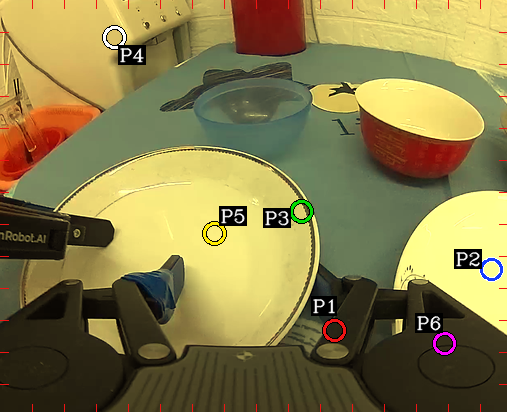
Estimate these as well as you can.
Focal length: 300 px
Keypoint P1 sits 6.7 cm from the camera.
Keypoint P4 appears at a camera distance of 44.6 cm.
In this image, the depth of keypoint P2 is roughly 14.3 cm.
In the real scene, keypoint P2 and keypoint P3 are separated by 12.9 cm, point to point.
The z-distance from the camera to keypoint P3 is 15.3 cm.
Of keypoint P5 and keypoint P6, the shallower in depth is keypoint P6.
